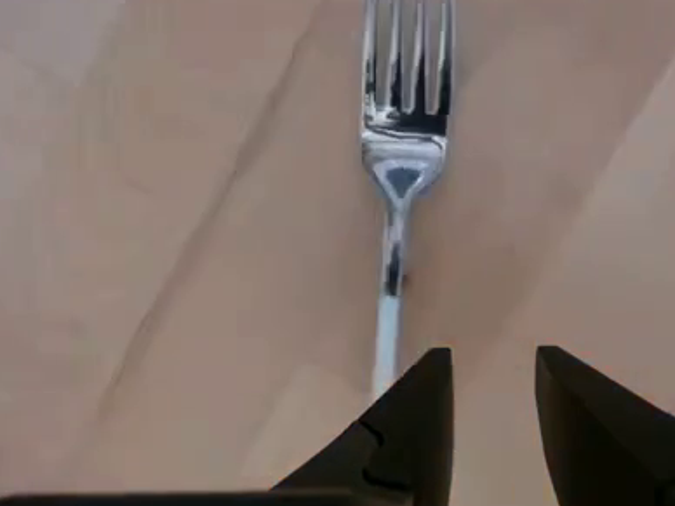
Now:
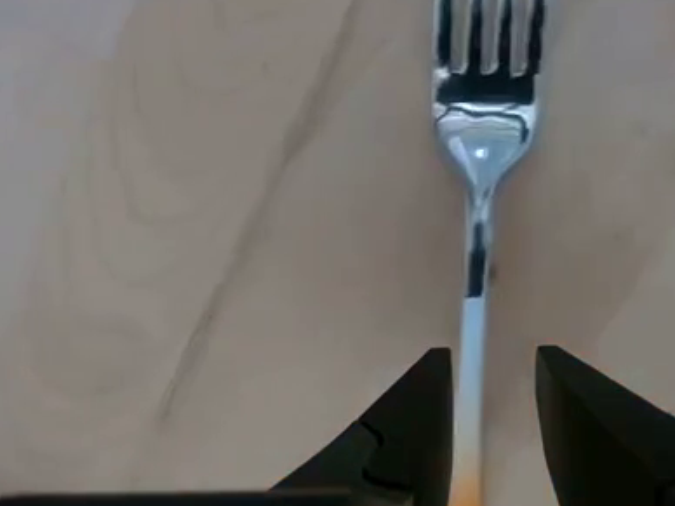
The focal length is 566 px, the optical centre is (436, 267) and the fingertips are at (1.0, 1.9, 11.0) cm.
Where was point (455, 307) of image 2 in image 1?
[371, 308]
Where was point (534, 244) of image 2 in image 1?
[442, 255]
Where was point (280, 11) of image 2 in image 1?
[232, 58]
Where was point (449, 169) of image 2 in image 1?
[372, 189]
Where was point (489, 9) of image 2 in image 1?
[407, 60]
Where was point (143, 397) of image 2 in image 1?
[86, 392]
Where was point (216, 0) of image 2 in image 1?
[178, 45]
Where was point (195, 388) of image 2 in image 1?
[136, 383]
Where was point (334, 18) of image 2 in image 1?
[277, 66]
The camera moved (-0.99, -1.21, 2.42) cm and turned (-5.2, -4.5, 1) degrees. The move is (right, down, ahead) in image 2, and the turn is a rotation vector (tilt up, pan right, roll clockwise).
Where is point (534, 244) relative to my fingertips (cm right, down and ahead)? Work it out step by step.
Same point in image 1: (442, 255)
Lens distortion: small
Without the rotation = (442, 255) rotated by (5.2, 4.5, -1) degrees = (486, 203)
Shift in x = 486 - 534 = -48 px
Pixels from centre = 486 - 436 = 50 px
Depth = (focal length × move right - pixels from centre × move ahead) / shift = (566 × (-0.99) - 50 × 2.42) / (-48) = (-560.34 - 121) / (-48) = -681.34 / (-48) = 14.2 cm
Right of the camera = (x - centre x) × depth / focal length = (534 - 436) × 14.2 / 566 = 2.5 cm
Down from the camera = (y - centre y) × depth / focal length = (244 - 267) × 14.2 / 566 = -0.6 cm
Offset = (right, down, depth) - fingertips = (2.5, -0.6, 14.2) - (1.0, 1.9, 11.0) = (1.5, -2.5, 3.2) cm
Between the fingers? no
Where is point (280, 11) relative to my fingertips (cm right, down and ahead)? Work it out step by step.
Same point in image 1: (232, 58)
Lens distortion: small, but the parallax is too slight for a reliable depth
Depth by eye ≈ 13.5 cm
Right of the camera = (x - centre x) × depth / focal length = (280 - 436) × 13.5 / 566 = -3.7 cm
Down from the camera = (y - centre y) × depth / focal length = (11 - 267) × 13.5 / 566 = -6.1 cm
Offset = (right, down, depth) - fingertips = (-3.7, -6.1, 13.5) - (1.0, 1.9, 11.0) = (-4.7, -8.0, 2.5) cm
Between the fingers? no
